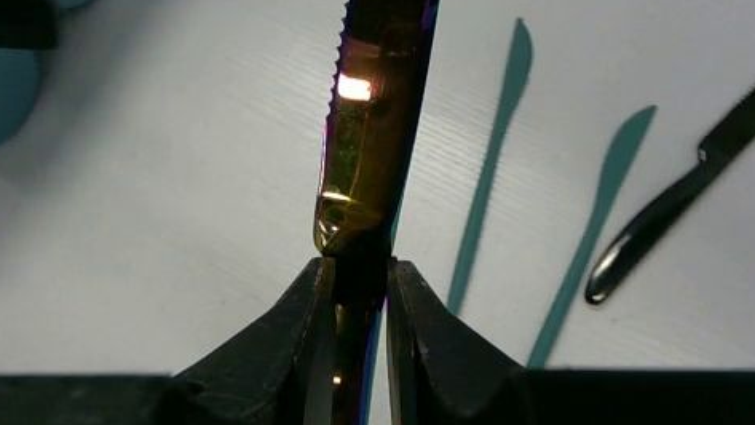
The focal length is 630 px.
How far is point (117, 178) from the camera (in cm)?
40.2
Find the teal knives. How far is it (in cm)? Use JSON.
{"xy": [494, 170], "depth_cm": 35.0}
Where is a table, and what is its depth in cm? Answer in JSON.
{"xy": [174, 157], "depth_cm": 39.7}
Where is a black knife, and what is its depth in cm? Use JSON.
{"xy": [725, 163], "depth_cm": 32.2}
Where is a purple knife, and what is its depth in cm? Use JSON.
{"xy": [390, 10], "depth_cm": 13.1}
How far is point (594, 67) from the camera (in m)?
0.352
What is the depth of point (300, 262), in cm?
36.1
